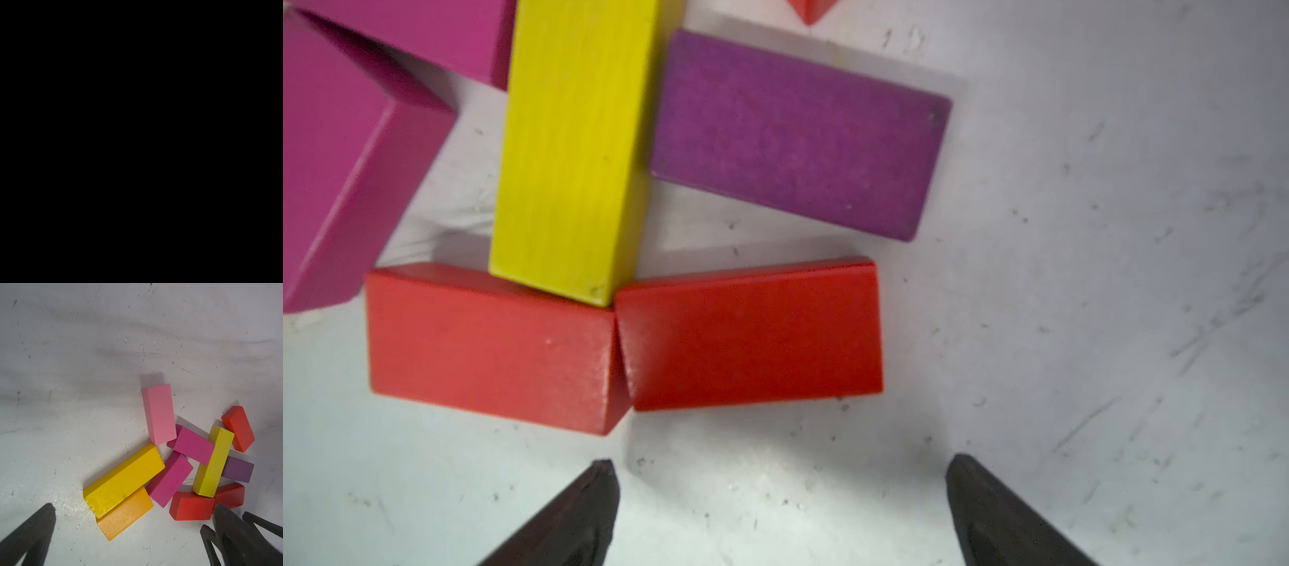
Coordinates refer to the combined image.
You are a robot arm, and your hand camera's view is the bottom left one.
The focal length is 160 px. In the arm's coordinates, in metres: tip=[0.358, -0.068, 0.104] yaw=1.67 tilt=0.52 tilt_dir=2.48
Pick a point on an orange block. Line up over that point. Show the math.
Orange block: at (124, 513)
Spot straight below the gripper: (108, 464)
Error right in the image: about 0.014 m
Error up in the image: about -0.050 m
Image right, in the arm's axes = (cos(yaw), sin(yaw)) = (cos(1.67), sin(1.67)) = (-0.099, 0.995)
Image up, in the arm's axes = (-sin(yaw), cos(yaw)) = (-0.995, -0.099)
Move = error right * image right + error up * image up = 0.014 * (-0.099, 0.995) + (-0.050) * (-0.995, -0.099) = (0.048, 0.019) m
New position = tip + move = (0.358, -0.068) + (0.048, 0.019) = (0.406, -0.049) m
Distance to move = sqrt(0.048^2 + 0.019^2) = 0.052 m
Lined up already (within 0.02 m)? 0.052 >= 0.02, so no
